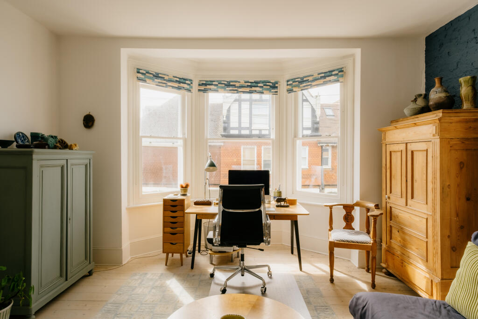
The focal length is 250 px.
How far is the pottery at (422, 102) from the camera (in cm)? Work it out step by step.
Edge pixels: (420, 93), (424, 112)
Physical size ≈ 20.6 cm
Size in pixels = √((424 - 420)² + (112 - 93)²) = 19 px
Distance = focal length × physical size / size in pixels = 250 × 20.6 / 19 = 271.1 cm
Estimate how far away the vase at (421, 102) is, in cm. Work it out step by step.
Edge pixels: (420, 93), (424, 112)
Physical size ≈ 20.6 cm
Size in pixels = √((424 - 420)² + (112 - 93)²) = 19 px
Distance = focal length × physical size / size in pixels = 250 × 20.6 / 19 = 271.1 cm
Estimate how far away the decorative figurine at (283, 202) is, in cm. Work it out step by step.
Edge pixels: (275, 204), (289, 204)
Physical size ≈ 18.7 cm
Size in pixels = 289 - 275 = 14 px
Distance = focal length × physical size / size in pixels = 250 × 18.7 / 14 = 333.9 cm
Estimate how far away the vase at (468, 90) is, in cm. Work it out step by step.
Edge pixels: (468, 75), (467, 109)
Physical size ≈ 31.2 cm
Size in pixels = √((468 - 467)² + (109 - 75)²) = 34 px
Distance = focal length × physical size / size in pixels = 250 × 31.2 / 34 = 229.4 cm
